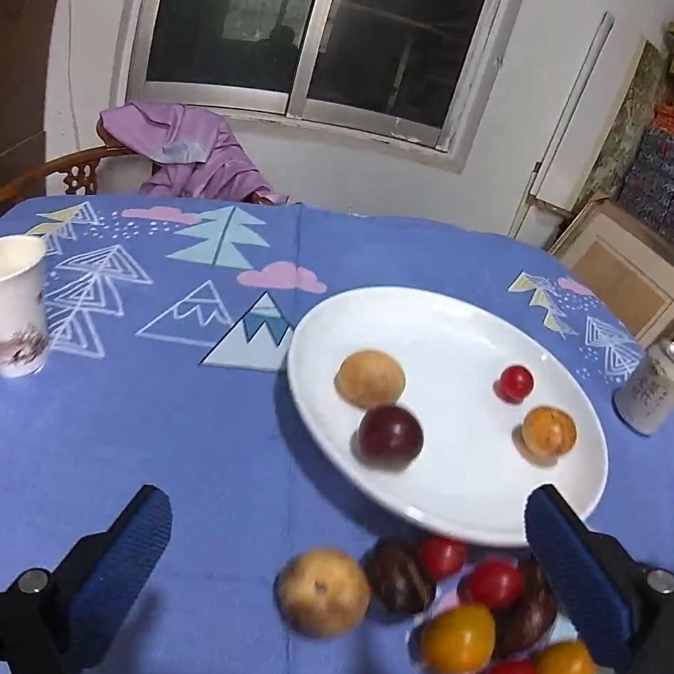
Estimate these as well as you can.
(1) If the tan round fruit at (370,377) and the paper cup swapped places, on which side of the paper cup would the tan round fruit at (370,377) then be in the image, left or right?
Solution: left
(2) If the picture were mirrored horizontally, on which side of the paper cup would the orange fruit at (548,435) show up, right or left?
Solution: left
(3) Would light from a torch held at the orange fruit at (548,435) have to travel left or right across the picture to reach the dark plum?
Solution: left
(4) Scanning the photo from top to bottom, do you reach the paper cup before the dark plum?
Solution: yes
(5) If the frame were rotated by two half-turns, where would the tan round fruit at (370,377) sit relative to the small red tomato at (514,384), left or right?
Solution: left
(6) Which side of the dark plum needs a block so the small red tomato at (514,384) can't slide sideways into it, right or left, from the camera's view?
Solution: right
